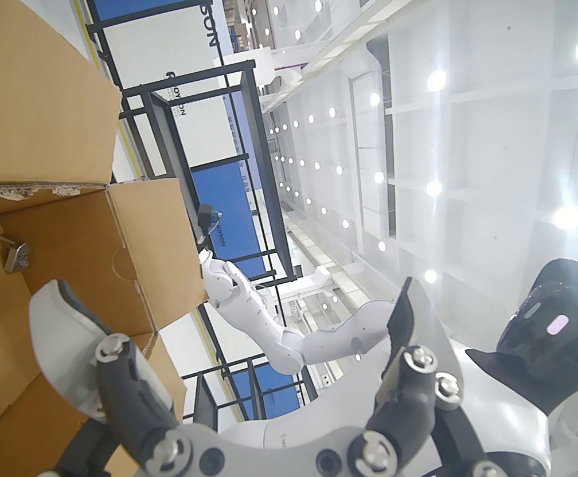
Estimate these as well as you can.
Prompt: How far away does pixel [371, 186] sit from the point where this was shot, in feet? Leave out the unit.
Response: 23.1

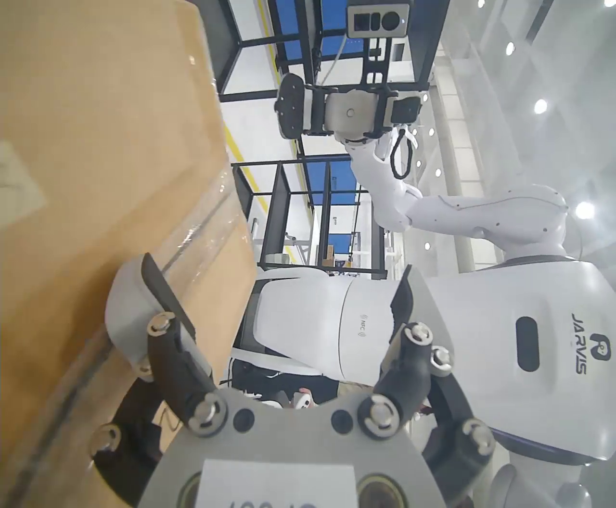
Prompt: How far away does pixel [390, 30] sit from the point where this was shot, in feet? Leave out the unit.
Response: 0.7

